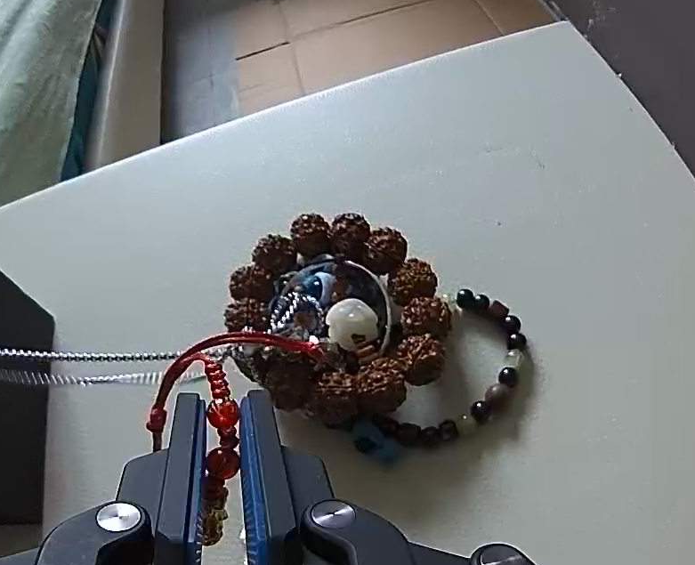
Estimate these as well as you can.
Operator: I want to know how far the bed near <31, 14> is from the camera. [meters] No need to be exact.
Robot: Roughly 0.56 meters
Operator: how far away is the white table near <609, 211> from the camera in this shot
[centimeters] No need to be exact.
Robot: Roughly 23 centimeters
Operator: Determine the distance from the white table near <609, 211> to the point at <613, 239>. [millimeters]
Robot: Roughly 15 millimeters
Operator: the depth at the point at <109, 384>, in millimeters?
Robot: Roughly 240 millimeters
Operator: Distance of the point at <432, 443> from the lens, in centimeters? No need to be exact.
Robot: Roughly 20 centimeters
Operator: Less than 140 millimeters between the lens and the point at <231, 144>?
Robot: No
